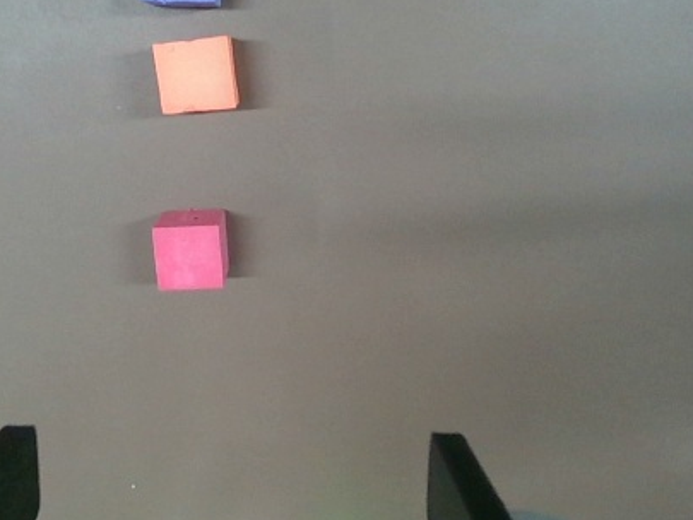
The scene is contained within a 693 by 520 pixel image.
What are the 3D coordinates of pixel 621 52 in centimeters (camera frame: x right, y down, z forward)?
(25.0, -19.1, 62.2)

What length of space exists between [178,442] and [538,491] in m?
0.392

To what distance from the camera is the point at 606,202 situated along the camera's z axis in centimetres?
66.4

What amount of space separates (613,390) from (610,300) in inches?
3.99

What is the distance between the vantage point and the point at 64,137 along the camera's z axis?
593 millimetres

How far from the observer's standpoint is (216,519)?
733 millimetres

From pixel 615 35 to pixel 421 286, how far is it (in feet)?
0.957

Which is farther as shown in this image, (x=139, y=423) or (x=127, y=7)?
(x=139, y=423)

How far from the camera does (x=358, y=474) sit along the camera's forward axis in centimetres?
73.1

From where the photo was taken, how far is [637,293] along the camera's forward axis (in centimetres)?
69.6

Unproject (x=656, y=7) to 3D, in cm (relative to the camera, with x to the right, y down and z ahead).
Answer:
(27.7, -22.8, 61.3)

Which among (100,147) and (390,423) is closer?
(100,147)

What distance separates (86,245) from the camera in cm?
62.7

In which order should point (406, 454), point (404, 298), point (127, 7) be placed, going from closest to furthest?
point (127, 7) < point (404, 298) < point (406, 454)

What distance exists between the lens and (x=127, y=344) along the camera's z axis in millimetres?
662

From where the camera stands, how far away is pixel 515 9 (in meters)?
0.600

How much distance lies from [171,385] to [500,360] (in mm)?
338

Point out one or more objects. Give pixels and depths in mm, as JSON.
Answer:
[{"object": "orange block", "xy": [197, 74], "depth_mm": 533}, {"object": "pinkish-red cube", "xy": [190, 254], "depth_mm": 579}]
